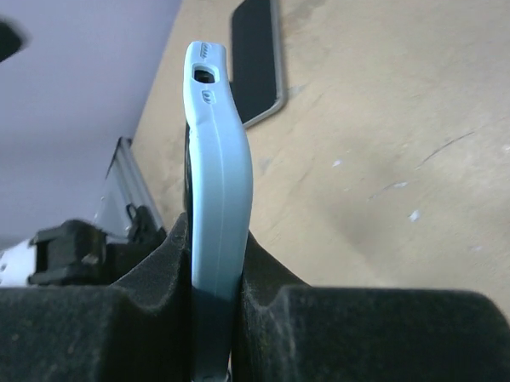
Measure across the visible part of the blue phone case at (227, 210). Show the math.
Physical size ≈ 1.2 cm
Opposite edges: (190, 211), (250, 210)
Size in pixels = sqrt((250 - 190)^2 + (211 - 210)^2) = 60 px
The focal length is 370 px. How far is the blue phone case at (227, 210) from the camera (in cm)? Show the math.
Distance from the camera = focal length * physical size / size in pixels = 370 * 1.2 / 60 = 7.4 cm
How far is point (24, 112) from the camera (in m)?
0.598
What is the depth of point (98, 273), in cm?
41.6
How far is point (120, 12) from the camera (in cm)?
56.3
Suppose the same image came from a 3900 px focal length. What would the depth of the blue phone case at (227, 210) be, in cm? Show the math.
Distance from the camera = focal length * physical size / size in pixels = 3900 * 1.2 / 60 = 78.0 cm
